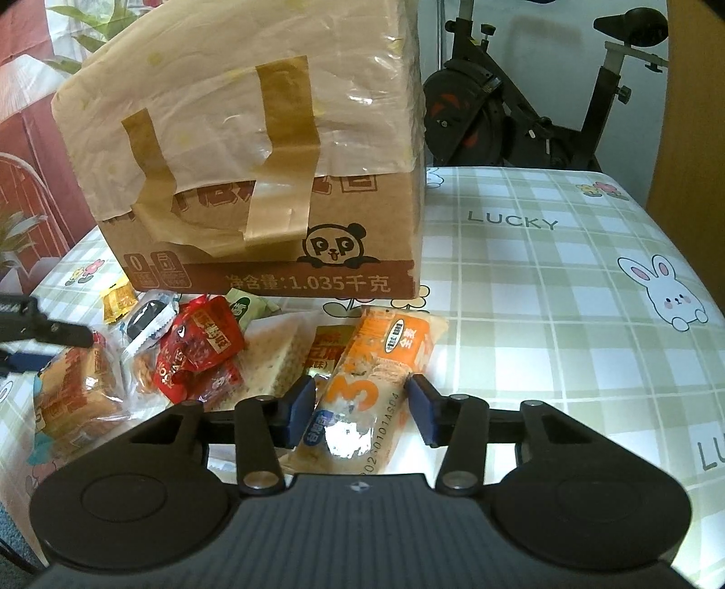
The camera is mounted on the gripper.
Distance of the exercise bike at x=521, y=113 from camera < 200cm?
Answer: yes
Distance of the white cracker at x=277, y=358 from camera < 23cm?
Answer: yes
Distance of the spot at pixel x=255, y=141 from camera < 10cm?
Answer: no
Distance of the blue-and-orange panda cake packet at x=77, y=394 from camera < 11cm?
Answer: no
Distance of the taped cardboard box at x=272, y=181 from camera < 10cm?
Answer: no
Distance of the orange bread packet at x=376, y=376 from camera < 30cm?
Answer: yes
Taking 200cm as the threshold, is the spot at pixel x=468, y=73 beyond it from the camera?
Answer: no
